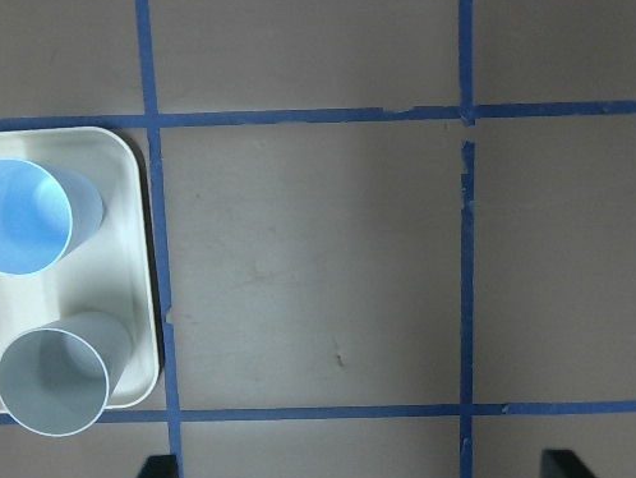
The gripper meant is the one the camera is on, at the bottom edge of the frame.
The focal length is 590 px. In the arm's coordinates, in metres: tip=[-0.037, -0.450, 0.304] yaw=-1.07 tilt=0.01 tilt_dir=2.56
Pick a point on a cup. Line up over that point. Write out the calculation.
Cup: pixel (23, 212)
Going straight down, the gripper lands at: (332, 279)
Gap right in the image ≈ -0.231 m
Gap up in the image ≈ 0.058 m
Image right, in the arm's axes = (cos(yaw), sin(yaw)) = (cos(-1.07), sin(-1.07)) = (0.480, -0.877)
Image up, in the arm's axes = (-sin(yaw), cos(yaw)) = (0.877, 0.480)
Move = gap right · image right + gap up · image up = -0.231 · (0.480, -0.877) + 0.058 · (0.877, 0.480) = (-0.060, 0.230) m
New position = tip + move = (-0.037, -0.450) + (-0.060, 0.230) = (-0.097, -0.220) m
Distance to move = √((-0.060)² + 0.230²) = 0.238 m
Lined up to begin with (within 0.02 m)? 0.238 ≥ 0.02, so no
